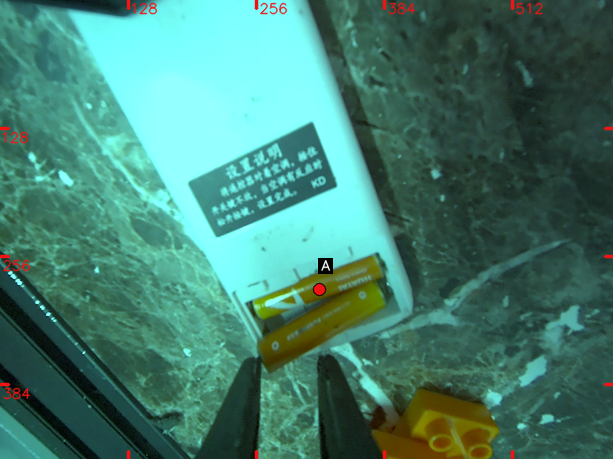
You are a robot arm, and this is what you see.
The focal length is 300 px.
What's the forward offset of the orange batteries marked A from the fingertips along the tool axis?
0.008 m.
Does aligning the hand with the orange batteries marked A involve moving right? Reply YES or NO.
YES.
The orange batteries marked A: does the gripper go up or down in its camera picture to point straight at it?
Up.
